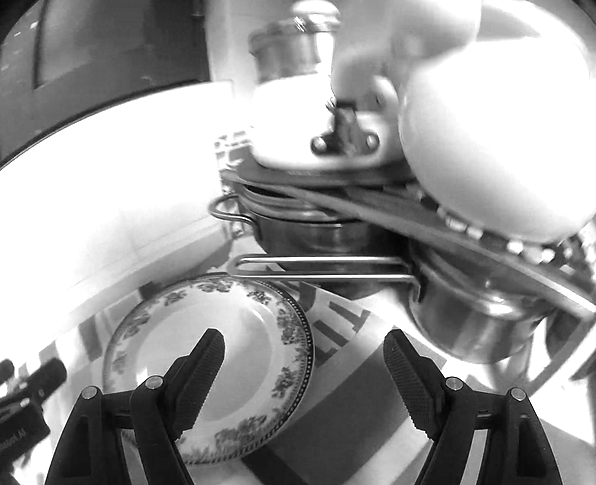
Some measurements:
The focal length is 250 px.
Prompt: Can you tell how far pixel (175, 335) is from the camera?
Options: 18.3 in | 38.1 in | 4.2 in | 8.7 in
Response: 8.7 in

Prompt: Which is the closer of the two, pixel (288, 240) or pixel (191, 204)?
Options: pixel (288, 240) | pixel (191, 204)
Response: pixel (288, 240)

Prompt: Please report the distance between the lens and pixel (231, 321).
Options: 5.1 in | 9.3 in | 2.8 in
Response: 9.3 in

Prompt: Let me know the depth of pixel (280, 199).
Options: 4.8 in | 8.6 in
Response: 8.6 in

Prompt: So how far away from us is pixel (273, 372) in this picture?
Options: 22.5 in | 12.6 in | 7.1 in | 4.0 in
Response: 7.1 in

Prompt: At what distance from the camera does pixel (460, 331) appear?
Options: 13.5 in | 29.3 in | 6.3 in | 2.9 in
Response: 6.3 in

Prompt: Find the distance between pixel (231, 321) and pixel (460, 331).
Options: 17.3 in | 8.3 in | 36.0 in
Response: 8.3 in

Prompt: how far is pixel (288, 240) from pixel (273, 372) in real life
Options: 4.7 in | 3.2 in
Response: 4.7 in

